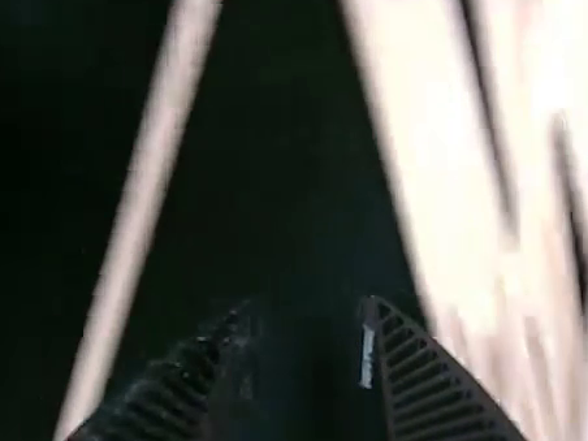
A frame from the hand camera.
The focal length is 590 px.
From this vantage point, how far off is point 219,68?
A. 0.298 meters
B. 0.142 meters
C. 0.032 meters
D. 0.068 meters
B

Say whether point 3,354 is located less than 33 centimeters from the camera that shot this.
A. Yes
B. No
A

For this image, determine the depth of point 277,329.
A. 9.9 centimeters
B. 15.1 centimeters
B

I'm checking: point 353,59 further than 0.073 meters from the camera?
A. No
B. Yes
B

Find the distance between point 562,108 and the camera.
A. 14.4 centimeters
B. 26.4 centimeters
A

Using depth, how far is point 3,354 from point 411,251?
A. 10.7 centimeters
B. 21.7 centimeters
A

